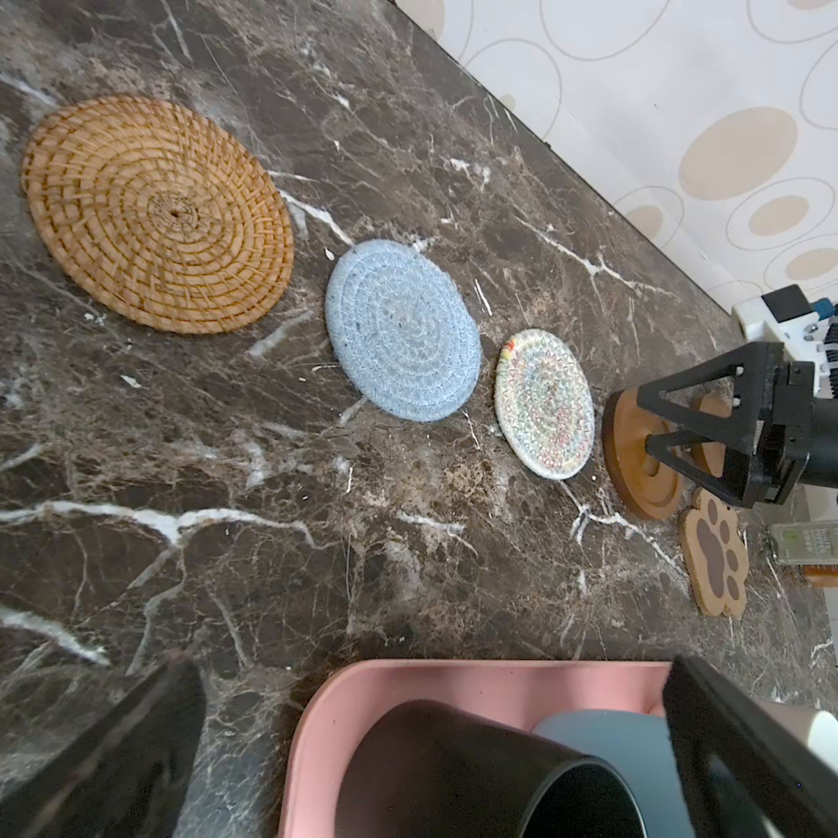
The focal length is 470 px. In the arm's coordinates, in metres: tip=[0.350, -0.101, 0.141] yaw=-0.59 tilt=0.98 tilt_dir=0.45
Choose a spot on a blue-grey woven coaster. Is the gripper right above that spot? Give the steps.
Blue-grey woven coaster: pixel (397, 315)
Where the gripper would land: (236, 643)
Gap right in the image ≈ 0.067 m
Gap up in the image ≈ 0.161 m
Image right, in the arm's axes = (cos(yaw), sin(yaw)) = (cos(-0.59), sin(-0.59)) = (0.831, -0.556)
Image up, in the arm's axes = (-sin(yaw), cos(yaw)) = (0.556, 0.831)
Move = gap right × image right + gap up × image up = 0.067 × (0.831, -0.556) + 0.161 × (0.556, 0.831) = (0.145, 0.097) m
Target = tip + move = (0.350, -0.101) + (0.145, 0.097) = (0.495, -0.004) m
Length of the move = √(0.145² + 0.097²) = 0.174 m
Lined up (within 0.02 m)? 0.174 ≥ 0.02, so no
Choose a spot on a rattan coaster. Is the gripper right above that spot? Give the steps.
Rattan coaster: pixel (159, 214)
Where the gripper would land: (236, 643)
Gap right in the image ≈ -0.057 m
Gap up in the image ≈ 0.166 m
Image right, in the arm's axes = (cos(yaw), sin(yaw)) = (cos(-0.59), sin(-0.59)) = (0.831, -0.556)
Image up, in the arm's axes = (-sin(yaw), cos(yaw)) = (0.556, 0.831)
Move = gap right × image right + gap up × image up = -0.057 × (0.831, -0.556) + 0.166 × (0.556, 0.831) = (0.045, 0.170) m
Target = tip + move = (0.350, -0.101) + (0.045, 0.170) = (0.395, 0.069) m
Length of the move = √(0.045² + 0.170²) = 0.176 m
Lined up (within 0.02 m)? 0.176 ≥ 0.02, so no
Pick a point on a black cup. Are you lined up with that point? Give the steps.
Black cup: pixel (448, 775)
Where the gripper would land: (236, 643)
Gap right in the image ≈ 0.062 m
Gap up in the image ≈ -0.040 m
Image right, in the arm's axes = (cos(yaw), sin(yaw)) = (cos(-0.59), sin(-0.59)) = (0.831, -0.556)
Image up, in the arm's axes = (-sin(yaw), cos(yaw)) = (0.556, 0.831)
Move = gap right × image right + gap up × image up = 0.062 × (0.831, -0.556) + (-0.040) × (0.556, 0.831) = (0.029, -0.068) m
Target = tip + move = (0.350, -0.101) + (0.029, -0.068) = (0.379, -0.169) m
Length of the move = √(0.029² + (-0.068)²) = 0.074 m
Lined up (within 0.02 m)? 0.074 ≥ 0.02, so no
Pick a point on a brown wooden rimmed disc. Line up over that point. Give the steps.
Brown wooden rimmed disc: pixel (648, 487)
Where the gripper would land: (236, 643)
Gap right in the image ≈ 0.320 m
Gap up in the image ≈ 0.097 m
Image right, in the arm's axes = (cos(yaw), sin(yaw)) = (cos(-0.59), sin(-0.59)) = (0.831, -0.556)
Image up, in the arm's axes = (-sin(yaw), cos(yaw)) = (0.556, 0.831)
Move = gap right × image right + gap up × image up = 0.320 × (0.831, -0.556) + 0.097 × (0.556, 0.831) = (0.320, -0.097) m
Target = tip + move = (0.350, -0.101) + (0.320, -0.097) = (0.670, -0.198) m
Length of the move = √(0.320² + (-0.097)²) = 0.334 m
Lined up already (within 0.02 m)? 0.334 ≥ 0.02, so no
